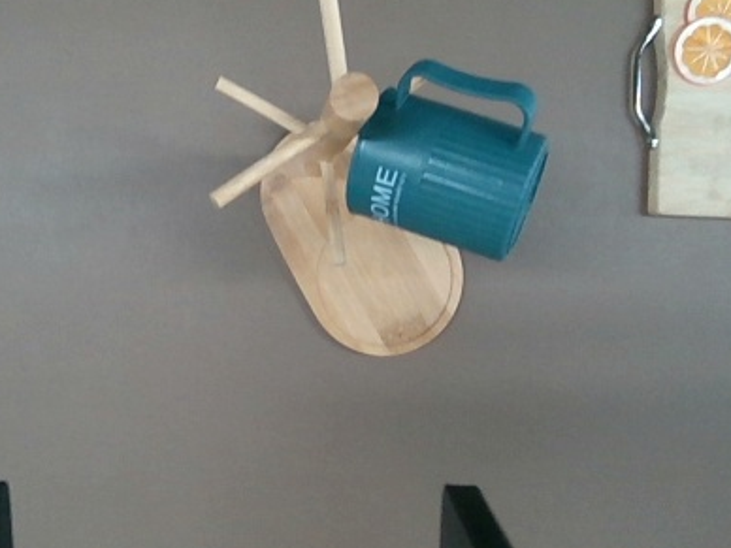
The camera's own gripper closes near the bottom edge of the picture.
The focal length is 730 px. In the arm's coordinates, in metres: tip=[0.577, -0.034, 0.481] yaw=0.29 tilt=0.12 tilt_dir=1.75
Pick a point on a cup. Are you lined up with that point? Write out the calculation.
Cup: pixel (445, 179)
Where the gripper would land: (254, 342)
Error right in the picture ~ 0.109 m
Error up in the picture ~ 0.109 m
Picture right, in the arm's axes = (cos(yaw), sin(yaw)) = (cos(0.29), sin(0.29)) = (0.958, 0.286)
Picture up, in the arm's axes = (-sin(yaw), cos(yaw)) = (-0.286, 0.958)
Move = error right * picture right + error up * picture up = 0.109 * (0.958, 0.286) + 0.109 * (-0.286, 0.958) = (0.073, 0.136) m
Goal = tip + move = (0.577, -0.034) + (0.073, 0.136) = (0.650, 0.102) m
Length of the move = sqrt(0.073**2 + 0.136**2) = 0.154 m
Lined up (within 0.02 m)? 0.154 >= 0.02, so no
